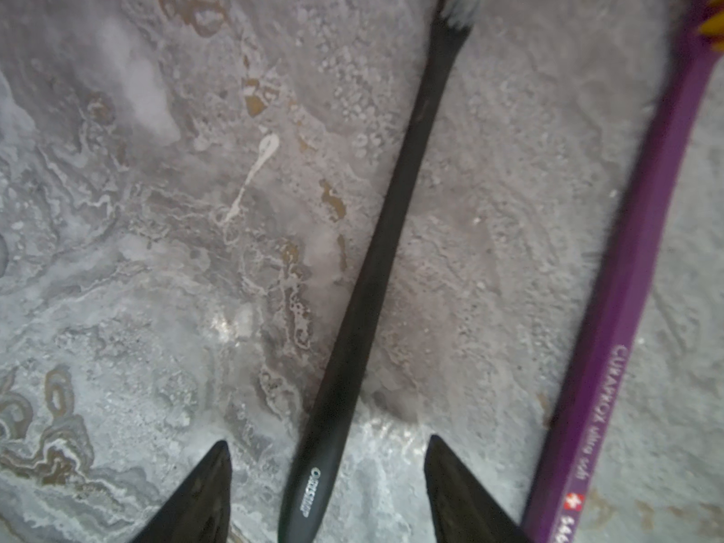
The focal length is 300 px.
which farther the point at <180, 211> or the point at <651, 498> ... The point at <651, 498>
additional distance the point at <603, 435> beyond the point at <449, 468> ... 25 mm
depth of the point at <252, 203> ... 89 mm
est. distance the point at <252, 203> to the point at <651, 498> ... 170 mm
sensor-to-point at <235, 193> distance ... 88 mm
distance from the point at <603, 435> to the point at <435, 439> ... 56 mm
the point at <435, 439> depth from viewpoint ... 92 mm
